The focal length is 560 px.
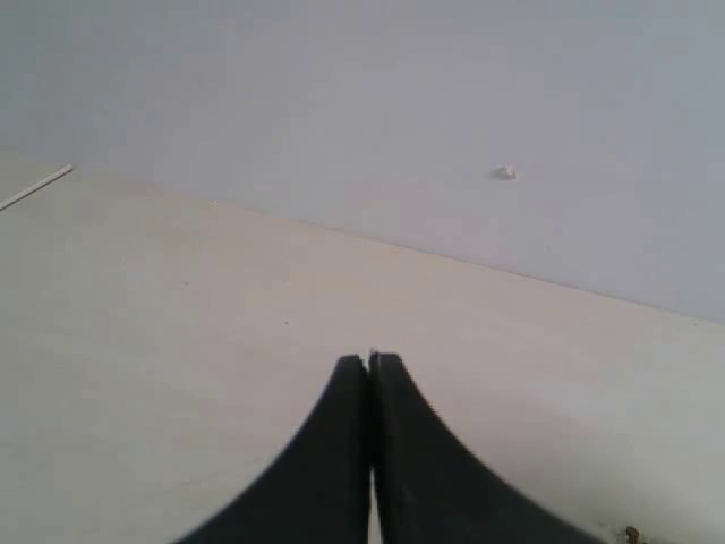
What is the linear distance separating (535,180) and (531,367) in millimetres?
220

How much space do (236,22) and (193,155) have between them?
0.164 m

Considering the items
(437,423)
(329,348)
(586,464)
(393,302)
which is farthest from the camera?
(393,302)

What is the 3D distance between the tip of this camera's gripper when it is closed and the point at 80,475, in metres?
0.271

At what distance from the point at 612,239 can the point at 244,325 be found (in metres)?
0.443

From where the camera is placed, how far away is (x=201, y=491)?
0.328 metres

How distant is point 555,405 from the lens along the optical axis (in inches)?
19.24

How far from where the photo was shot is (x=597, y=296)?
0.698 m

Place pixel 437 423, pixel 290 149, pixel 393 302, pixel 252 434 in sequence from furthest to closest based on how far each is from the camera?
pixel 290 149 > pixel 393 302 > pixel 252 434 > pixel 437 423

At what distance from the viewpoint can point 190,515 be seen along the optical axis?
1.025 ft

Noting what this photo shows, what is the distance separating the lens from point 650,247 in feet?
2.173

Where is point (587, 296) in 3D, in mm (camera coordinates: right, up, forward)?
(280, -61, 692)

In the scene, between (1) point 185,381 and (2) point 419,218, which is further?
(2) point 419,218

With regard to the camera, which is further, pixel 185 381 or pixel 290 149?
pixel 290 149

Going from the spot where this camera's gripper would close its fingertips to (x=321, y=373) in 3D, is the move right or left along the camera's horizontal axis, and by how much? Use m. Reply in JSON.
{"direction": "left", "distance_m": 0.033}

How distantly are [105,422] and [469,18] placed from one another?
19.18 inches

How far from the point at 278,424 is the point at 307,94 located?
0.370 meters

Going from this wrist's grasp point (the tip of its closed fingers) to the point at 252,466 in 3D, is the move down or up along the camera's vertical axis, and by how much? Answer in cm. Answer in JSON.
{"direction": "down", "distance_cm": 10.6}

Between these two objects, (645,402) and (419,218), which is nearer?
(645,402)

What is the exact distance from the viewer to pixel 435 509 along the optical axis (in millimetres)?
64

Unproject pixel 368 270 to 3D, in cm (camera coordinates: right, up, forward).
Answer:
(0.9, -2.6, 62.7)

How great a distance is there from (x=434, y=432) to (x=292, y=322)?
1.409ft

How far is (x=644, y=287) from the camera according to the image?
0.688m

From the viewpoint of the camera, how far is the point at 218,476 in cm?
34.0

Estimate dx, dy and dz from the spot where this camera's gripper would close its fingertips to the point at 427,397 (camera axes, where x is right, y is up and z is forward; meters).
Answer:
(0.052, -0.088, 0.325)

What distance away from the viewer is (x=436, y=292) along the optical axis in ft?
2.030

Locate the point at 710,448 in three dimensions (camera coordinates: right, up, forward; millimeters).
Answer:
(300, -173, 482)
